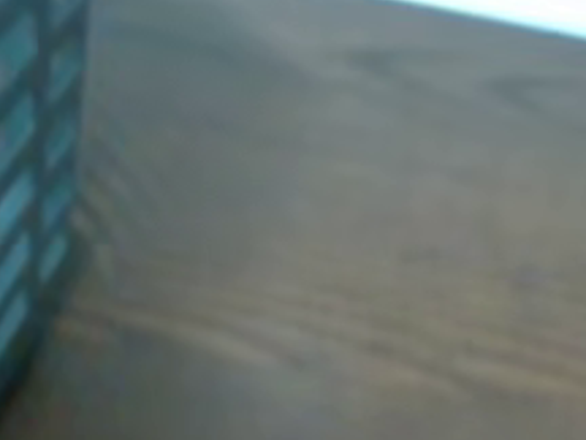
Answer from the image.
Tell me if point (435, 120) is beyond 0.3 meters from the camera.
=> yep
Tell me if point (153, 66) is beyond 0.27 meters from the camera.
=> yep
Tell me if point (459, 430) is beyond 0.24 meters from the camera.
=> yep
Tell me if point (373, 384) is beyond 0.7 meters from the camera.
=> nope
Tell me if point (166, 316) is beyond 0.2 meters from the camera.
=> yep
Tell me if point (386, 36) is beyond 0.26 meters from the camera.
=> yep
